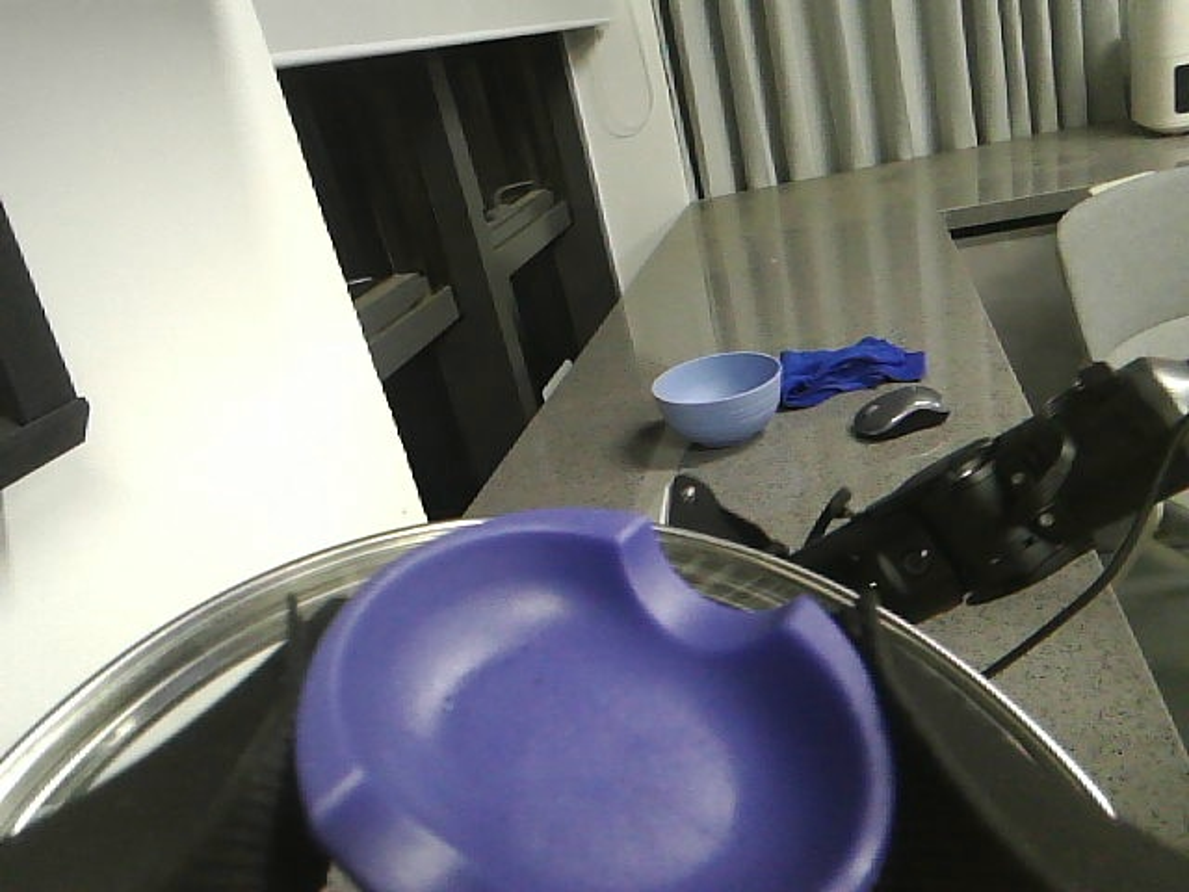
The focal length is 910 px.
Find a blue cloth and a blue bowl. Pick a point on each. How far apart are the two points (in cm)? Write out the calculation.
Blue cloth: pixel (814, 376), depth ≈ 108.3 cm
Blue bowl: pixel (692, 394), depth ≈ 105.6 cm
Offset across the image ≈ 14.9 cm
Depth offset = 108.3 - 105.6 = 2.7 cm
Total distance = √(offset across the image² + depth offset²) = √(14.9² + 2.7²) = 15.1 cm
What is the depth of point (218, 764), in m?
0.07
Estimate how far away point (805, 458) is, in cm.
94.5
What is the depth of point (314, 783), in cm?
7.9
